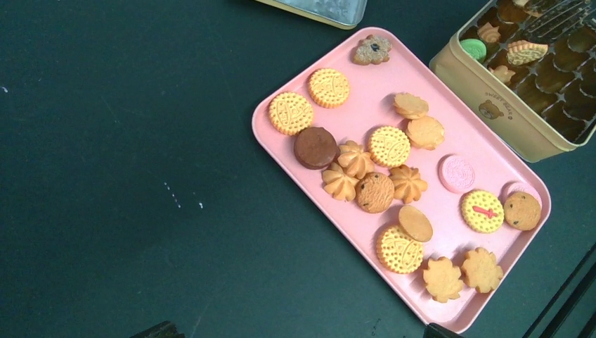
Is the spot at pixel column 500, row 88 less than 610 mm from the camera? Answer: yes
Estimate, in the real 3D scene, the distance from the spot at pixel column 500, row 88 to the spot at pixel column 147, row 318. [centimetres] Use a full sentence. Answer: The Euclidean distance from the spot at pixel column 500, row 88 to the spot at pixel column 147, row 318 measures 42.1 cm.
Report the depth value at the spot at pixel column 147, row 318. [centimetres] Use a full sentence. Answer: From the lens, the spot at pixel column 147, row 318 is about 26.6 cm away.
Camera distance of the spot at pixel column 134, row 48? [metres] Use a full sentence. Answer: In camera coordinates, the spot at pixel column 134, row 48 has a depth of 0.334 m.
